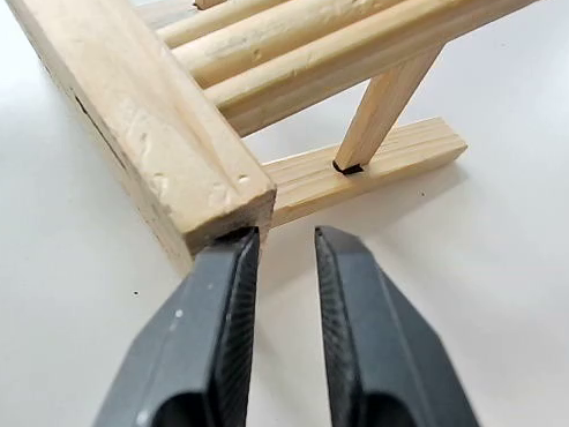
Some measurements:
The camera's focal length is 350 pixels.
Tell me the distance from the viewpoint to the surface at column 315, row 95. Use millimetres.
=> Around 104 millimeters
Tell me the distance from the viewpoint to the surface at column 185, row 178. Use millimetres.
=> Around 85 millimeters
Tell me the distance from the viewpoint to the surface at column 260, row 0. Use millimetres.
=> Around 109 millimeters
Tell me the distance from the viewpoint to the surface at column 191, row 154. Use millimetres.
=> Around 87 millimeters
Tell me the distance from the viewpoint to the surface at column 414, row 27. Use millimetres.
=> Around 103 millimeters
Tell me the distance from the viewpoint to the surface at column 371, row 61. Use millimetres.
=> Around 104 millimeters
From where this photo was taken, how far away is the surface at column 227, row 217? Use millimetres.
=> Around 85 millimeters
